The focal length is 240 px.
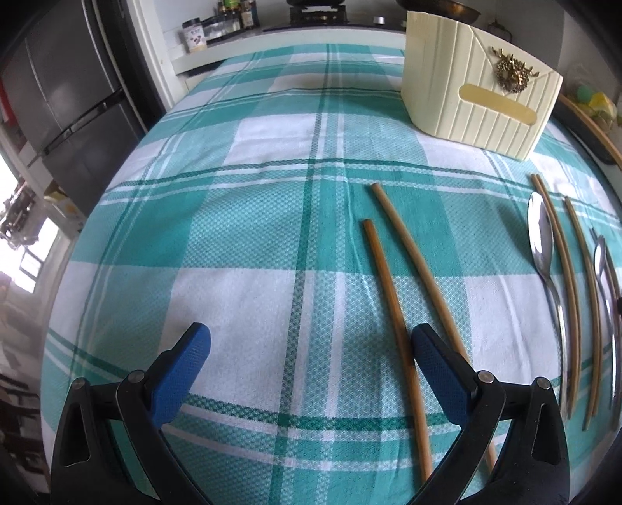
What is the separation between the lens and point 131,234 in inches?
6.38

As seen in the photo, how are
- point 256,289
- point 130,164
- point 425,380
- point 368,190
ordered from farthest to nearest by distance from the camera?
point 130,164
point 368,190
point 256,289
point 425,380

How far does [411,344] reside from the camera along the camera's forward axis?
0.348ft

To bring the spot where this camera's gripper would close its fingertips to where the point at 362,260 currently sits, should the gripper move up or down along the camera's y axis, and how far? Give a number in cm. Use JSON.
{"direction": "up", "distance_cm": 3.3}

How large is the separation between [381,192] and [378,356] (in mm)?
105

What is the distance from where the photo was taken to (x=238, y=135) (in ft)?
0.699

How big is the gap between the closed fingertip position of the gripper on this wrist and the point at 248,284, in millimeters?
39

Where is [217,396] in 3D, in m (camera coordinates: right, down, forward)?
(-0.046, 0.070, 0.100)

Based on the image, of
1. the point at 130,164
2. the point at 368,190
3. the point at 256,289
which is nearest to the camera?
the point at 256,289

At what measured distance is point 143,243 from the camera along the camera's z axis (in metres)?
0.155

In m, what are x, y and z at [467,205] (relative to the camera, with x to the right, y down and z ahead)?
(0.117, -0.038, 0.147)

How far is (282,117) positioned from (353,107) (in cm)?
7.9

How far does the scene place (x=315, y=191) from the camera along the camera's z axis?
0.161 meters

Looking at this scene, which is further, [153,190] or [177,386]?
[153,190]

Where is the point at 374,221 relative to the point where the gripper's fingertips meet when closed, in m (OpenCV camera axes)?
(0.041, -0.057, 0.015)

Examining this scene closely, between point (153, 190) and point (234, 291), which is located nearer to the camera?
point (234, 291)

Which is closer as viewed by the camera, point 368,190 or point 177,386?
point 177,386

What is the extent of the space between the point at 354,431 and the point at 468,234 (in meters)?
0.137

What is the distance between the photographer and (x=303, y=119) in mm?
218

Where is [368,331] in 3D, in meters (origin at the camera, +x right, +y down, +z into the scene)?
(0.030, 0.037, 0.113)

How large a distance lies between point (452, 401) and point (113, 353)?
7.52 inches

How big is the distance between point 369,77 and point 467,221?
0.287 metres

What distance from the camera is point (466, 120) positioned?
16.4 centimetres

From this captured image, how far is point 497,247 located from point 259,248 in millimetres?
159

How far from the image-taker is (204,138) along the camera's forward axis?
220 millimetres

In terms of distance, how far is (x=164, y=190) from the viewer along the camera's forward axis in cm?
18.3

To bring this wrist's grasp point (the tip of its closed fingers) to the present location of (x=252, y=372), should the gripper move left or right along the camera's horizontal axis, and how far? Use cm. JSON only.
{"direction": "left", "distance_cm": 2.8}
